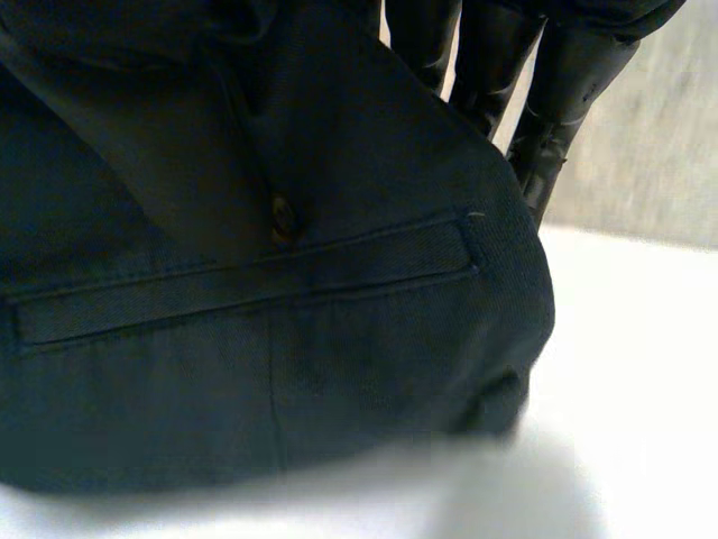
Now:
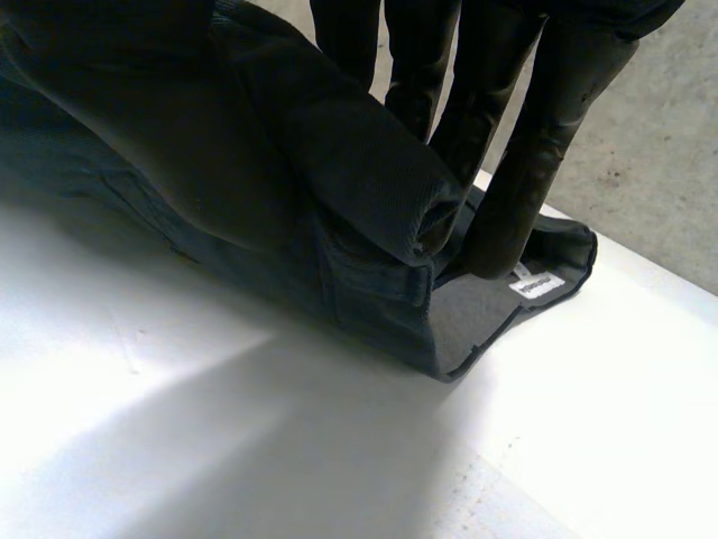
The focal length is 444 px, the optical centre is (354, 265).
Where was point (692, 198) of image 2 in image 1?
out of view
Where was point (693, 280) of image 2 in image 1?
out of view
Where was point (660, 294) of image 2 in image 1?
out of view
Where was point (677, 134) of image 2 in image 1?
out of view
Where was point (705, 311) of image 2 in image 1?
out of view
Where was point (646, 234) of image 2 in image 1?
out of view
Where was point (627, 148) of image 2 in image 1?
out of view
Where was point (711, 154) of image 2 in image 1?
out of view
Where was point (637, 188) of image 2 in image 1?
out of view
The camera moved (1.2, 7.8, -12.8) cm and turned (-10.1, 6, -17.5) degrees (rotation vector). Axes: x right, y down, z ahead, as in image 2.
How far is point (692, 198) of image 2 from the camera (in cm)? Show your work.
In image 1: out of view, so can't triangulate
Depth ≈ 54.5 cm
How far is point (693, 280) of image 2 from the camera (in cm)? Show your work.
In image 1: out of view, so can't triangulate
Depth ≈ 56.1 cm
